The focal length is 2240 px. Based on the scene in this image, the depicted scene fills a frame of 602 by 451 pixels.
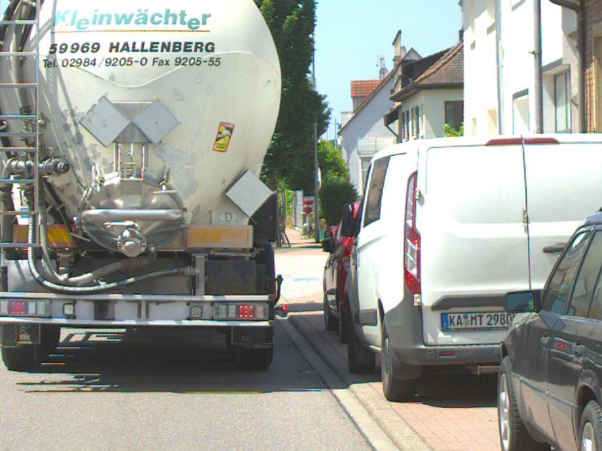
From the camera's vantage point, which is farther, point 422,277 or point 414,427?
point 422,277

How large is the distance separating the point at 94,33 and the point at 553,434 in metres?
7.30

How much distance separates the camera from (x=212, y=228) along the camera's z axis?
18532 millimetres

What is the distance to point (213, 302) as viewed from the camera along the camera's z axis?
17958mm

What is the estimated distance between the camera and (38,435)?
1486cm

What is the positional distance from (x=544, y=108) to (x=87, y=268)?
20.5 meters

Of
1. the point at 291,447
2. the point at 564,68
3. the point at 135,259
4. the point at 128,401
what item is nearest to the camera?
the point at 291,447

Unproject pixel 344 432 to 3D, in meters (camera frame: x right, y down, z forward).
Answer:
(0.29, 1.40, 15.22)

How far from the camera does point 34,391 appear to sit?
1826 centimetres

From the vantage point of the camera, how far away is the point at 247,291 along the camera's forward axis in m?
18.3

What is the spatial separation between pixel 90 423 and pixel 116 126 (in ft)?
9.92

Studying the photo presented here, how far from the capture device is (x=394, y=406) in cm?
1679

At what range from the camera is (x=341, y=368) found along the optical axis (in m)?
20.9

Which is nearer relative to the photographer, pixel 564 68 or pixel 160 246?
pixel 160 246

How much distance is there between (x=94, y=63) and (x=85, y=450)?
482 cm

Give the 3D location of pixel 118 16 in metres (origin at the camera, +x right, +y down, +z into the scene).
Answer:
(-1.46, -1.68, 18.03)

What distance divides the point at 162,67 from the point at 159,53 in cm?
12

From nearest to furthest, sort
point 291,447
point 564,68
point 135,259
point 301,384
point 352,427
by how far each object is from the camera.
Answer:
point 291,447 < point 352,427 < point 301,384 < point 135,259 < point 564,68

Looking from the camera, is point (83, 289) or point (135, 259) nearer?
point (83, 289)

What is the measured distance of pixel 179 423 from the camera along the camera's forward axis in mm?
15783

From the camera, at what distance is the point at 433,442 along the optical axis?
1428 cm

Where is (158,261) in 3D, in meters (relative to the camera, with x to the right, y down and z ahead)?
(-1.16, 0.29, 18.37)

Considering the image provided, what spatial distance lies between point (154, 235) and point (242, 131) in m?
1.16
